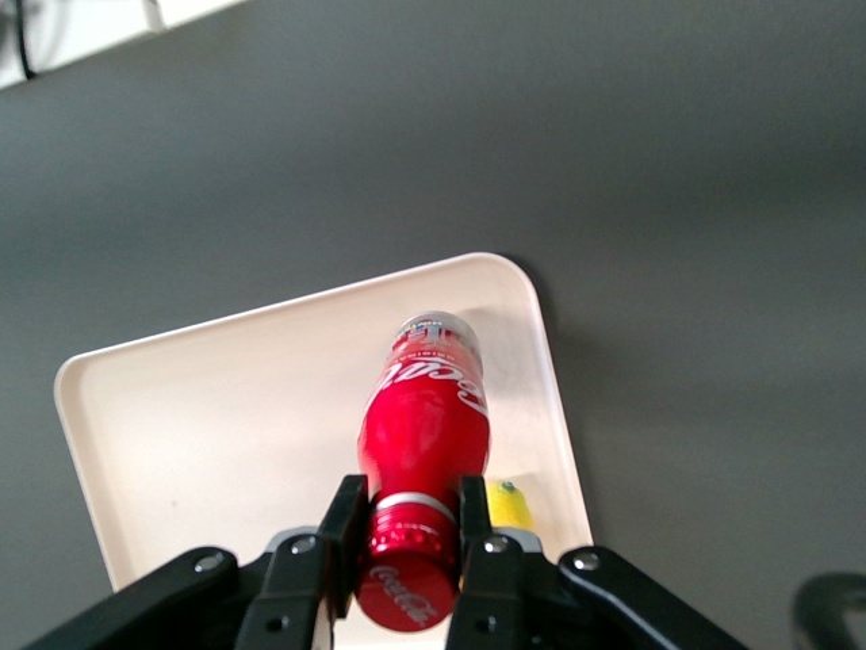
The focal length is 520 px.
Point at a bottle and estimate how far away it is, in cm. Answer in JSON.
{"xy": [422, 420], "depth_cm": 15.9}
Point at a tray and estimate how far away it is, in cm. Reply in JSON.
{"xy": [203, 420], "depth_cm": 35.9}
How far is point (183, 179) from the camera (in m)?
0.343
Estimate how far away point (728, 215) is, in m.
0.277
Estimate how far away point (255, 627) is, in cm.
7.9
